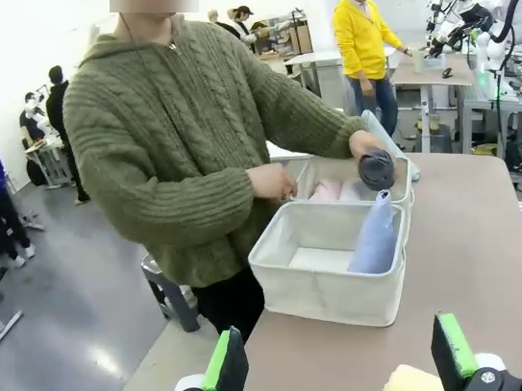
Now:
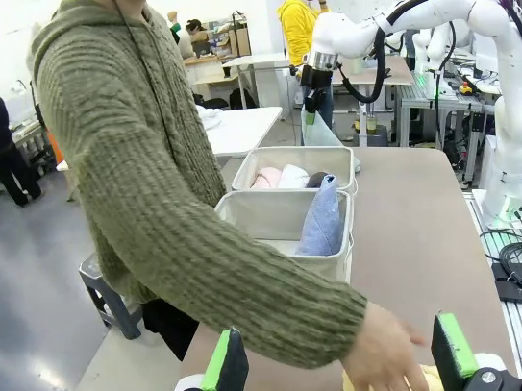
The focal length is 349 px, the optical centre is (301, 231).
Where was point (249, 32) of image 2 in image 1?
[309, 29]
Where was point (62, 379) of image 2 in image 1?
[119, 367]
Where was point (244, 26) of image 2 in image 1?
[304, 23]
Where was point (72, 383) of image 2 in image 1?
[128, 371]
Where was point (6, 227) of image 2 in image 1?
[69, 218]
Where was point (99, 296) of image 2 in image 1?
[160, 290]
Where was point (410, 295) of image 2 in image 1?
[457, 312]
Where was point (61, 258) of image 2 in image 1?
[123, 251]
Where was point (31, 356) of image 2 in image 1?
[88, 344]
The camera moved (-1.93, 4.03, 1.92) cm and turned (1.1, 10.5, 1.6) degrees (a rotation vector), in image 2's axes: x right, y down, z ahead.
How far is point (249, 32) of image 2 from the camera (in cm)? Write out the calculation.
Same point in image 1: (309, 29)
Lens distortion: too large to triangulate
Depth ≈ 380.0 cm
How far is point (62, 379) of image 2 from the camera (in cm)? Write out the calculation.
Same point in image 1: (119, 367)
Lens distortion: too large to triangulate
Depth ≈ 146.3 cm
